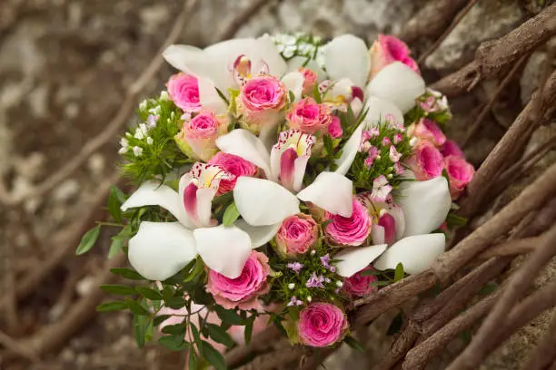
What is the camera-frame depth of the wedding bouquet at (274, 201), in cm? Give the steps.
Edges: (80, 240), (446, 240)
Physical size across the line of sight ~ 29.4 cm
Size in pixels = 446 - 80 = 366 px
Focal length ~ 1330 px
Distance = focal length * physical size / size in pixels = 1330 * 29.4 / 366 = 106.8 cm
